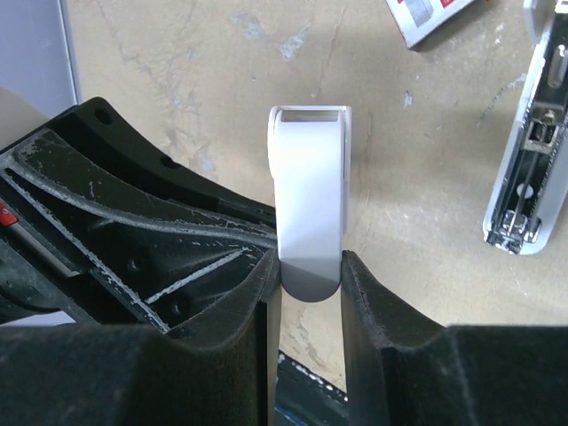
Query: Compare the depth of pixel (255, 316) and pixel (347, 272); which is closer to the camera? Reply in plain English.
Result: Closer: pixel (255, 316)
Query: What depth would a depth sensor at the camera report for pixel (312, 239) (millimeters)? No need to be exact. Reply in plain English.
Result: Estimated at 129 mm.
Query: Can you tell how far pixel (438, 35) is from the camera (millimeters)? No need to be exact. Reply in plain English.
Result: I'd estimate 184 mm.
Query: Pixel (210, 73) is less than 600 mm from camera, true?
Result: yes
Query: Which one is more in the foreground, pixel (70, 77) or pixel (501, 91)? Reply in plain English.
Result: Pixel (501, 91).
